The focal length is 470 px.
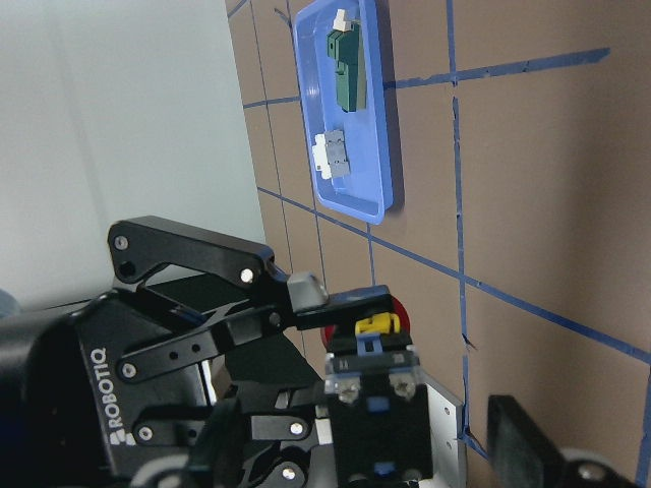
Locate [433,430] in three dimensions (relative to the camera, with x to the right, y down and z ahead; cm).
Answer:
(16.5, 29.0, 73.4)

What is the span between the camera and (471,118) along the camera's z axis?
509 mm

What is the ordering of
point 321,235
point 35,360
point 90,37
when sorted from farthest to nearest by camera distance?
point 90,37 > point 321,235 > point 35,360

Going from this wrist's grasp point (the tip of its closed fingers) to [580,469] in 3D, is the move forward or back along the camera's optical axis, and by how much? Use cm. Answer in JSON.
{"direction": "back", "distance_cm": 5.6}

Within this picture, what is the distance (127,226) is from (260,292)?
2.14 inches

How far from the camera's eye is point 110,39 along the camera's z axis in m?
2.00

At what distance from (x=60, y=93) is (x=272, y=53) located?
4.609 ft

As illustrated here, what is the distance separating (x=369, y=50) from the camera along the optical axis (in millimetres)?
617

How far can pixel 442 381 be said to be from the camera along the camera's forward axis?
0.69 m

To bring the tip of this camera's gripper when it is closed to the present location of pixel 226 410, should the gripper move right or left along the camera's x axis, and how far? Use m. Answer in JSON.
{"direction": "left", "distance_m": 0.042}

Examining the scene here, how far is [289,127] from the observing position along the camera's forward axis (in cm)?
104.2

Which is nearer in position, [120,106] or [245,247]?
[245,247]

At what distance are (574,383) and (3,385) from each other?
474mm

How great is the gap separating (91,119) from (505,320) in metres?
2.05

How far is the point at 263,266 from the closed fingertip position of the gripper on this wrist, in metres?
0.06

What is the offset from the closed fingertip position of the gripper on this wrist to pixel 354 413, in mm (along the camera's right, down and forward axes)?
(-3, -4, -11)

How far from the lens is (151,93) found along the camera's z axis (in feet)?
6.91

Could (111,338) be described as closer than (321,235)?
Yes

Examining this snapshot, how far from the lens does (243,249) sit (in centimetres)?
17.7

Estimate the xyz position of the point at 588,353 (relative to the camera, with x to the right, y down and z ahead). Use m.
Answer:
(0.243, 0.102, 0.439)

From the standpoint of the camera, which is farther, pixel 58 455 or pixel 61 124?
pixel 61 124

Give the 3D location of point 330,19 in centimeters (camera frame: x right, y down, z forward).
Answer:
(0.4, -35.1, 74.0)

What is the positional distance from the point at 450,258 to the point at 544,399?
0.633 ft

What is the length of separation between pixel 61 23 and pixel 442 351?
6.789 feet

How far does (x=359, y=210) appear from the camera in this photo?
0.76 meters

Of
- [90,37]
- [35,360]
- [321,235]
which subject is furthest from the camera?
[90,37]

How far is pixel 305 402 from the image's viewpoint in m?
0.19
